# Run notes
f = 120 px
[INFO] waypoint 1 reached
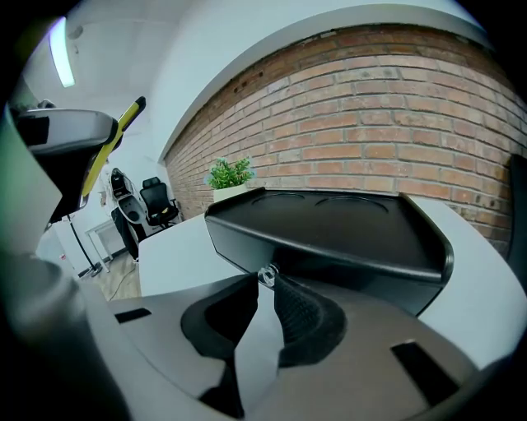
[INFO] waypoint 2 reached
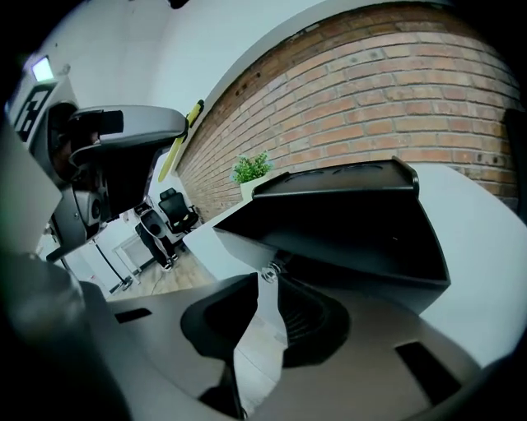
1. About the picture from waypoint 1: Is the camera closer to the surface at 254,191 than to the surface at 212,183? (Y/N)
Y
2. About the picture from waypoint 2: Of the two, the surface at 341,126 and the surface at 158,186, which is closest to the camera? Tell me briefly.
The surface at 341,126.
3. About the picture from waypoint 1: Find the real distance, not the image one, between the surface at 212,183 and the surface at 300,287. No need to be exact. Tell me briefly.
424 millimetres or so.
